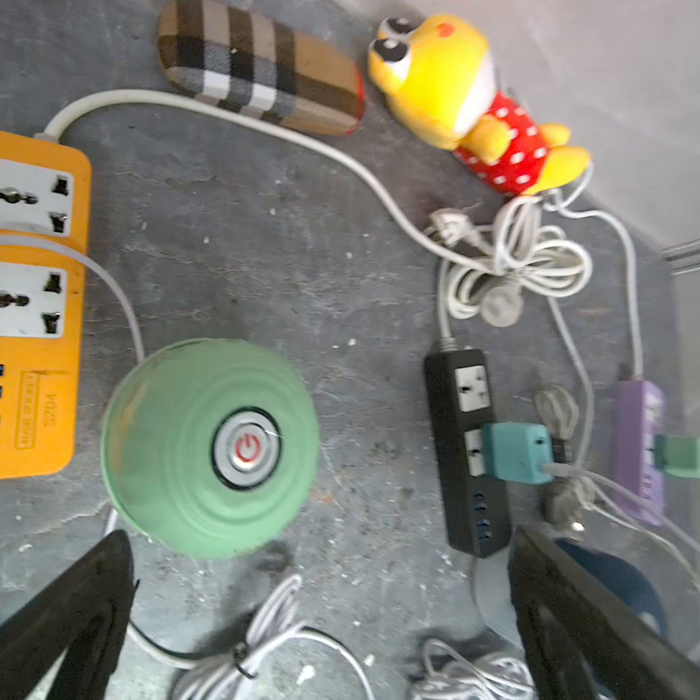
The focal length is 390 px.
Q1. Tell me whether the black power strip at [473, 494] sits left of the fingers. Reply YES or NO.
A1. NO

Q2. Is the separation between the teal adapter at [516, 443] and the tool tip below 30 centimeters? Reply YES or NO.
A2. YES

Q3. how much further does the gripper need to advance to be level with the black power strip at [473, 494]
A3. Looking down the gripper's axis, the fingertips are behind the black power strip at [473, 494] by 16.9 centimeters.

